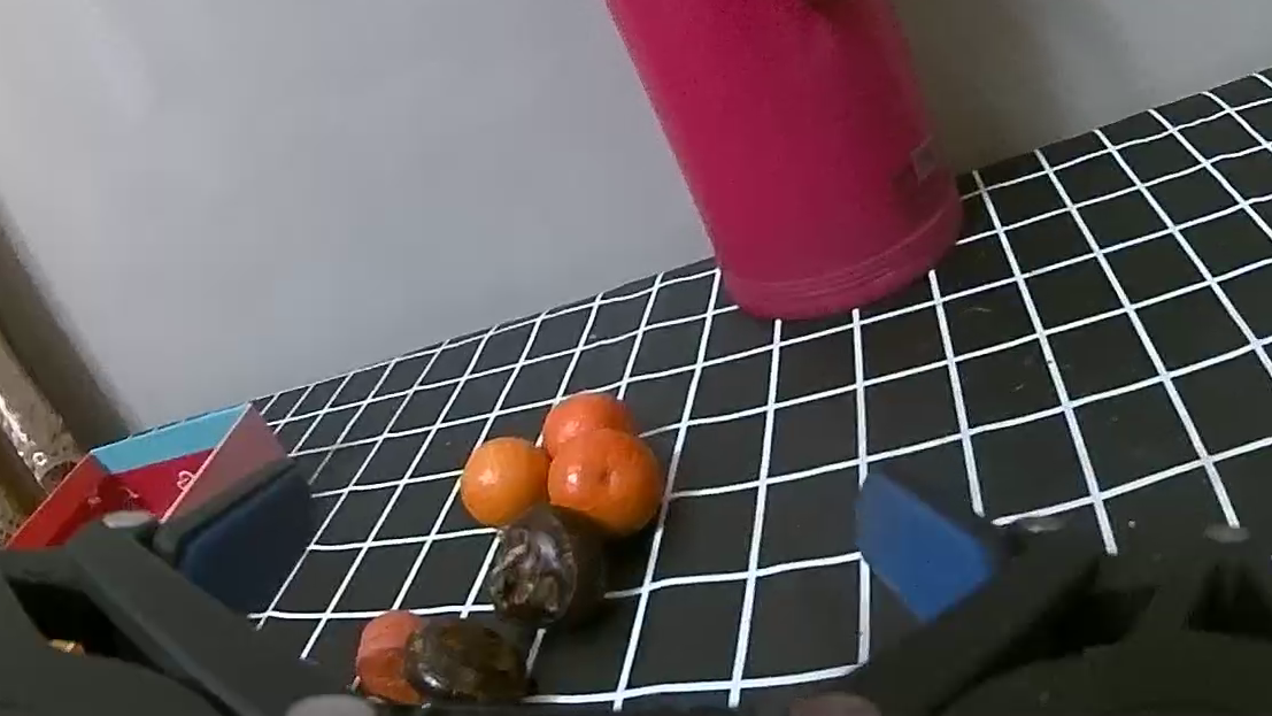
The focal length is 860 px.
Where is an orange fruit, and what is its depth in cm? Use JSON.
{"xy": [608, 477], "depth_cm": 30.3}
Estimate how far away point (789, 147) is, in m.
0.362
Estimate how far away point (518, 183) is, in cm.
54.7
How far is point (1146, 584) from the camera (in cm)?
6.9
